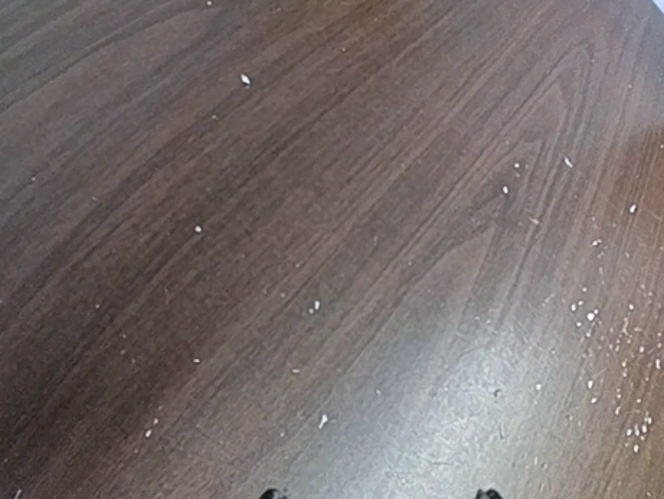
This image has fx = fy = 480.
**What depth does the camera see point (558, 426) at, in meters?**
Approximately 0.225 meters.

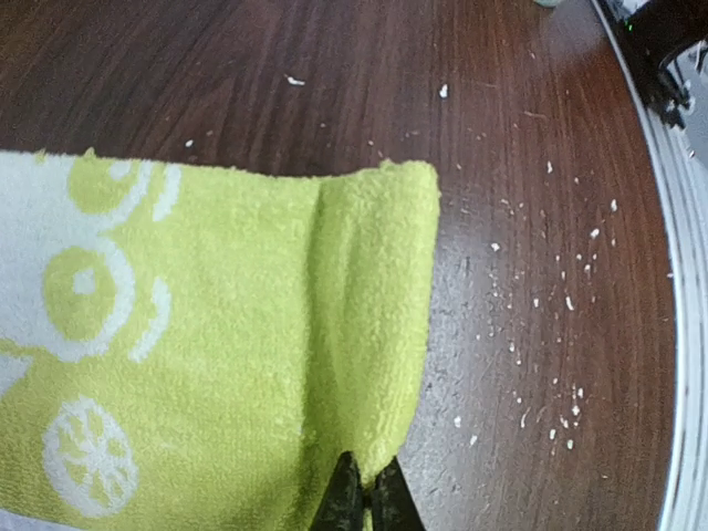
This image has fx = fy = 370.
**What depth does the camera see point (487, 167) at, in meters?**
Approximately 0.151 meters.

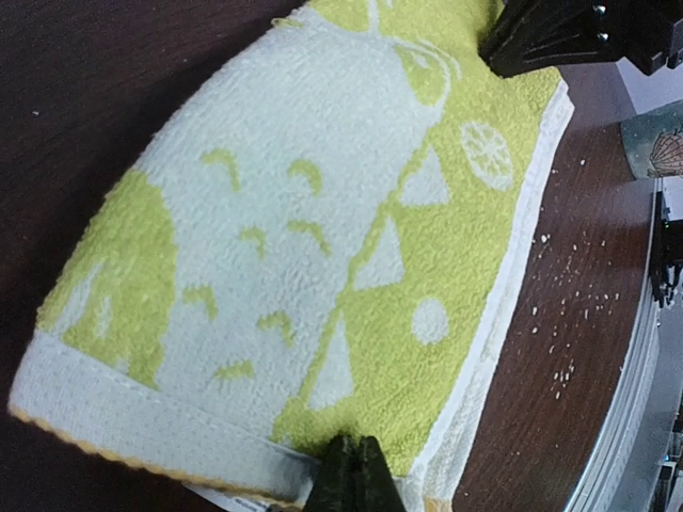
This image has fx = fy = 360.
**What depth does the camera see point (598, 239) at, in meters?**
Approximately 0.225 meters.

